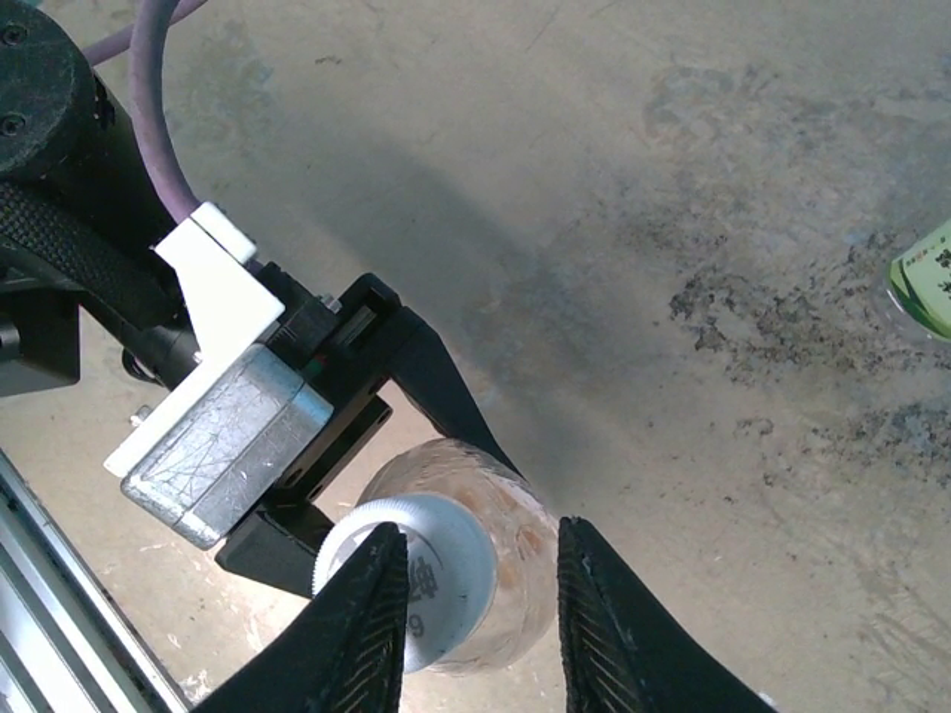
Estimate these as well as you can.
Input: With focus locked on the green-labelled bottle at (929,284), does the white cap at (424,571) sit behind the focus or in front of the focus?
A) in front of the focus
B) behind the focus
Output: A
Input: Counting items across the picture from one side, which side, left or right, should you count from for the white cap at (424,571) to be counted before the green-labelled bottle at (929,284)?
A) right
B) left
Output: B
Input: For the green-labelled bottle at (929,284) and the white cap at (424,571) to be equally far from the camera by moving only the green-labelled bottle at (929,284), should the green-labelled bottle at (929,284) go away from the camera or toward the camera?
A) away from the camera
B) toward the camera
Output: B
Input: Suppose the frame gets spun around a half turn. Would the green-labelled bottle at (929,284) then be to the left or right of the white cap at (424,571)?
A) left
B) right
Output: A
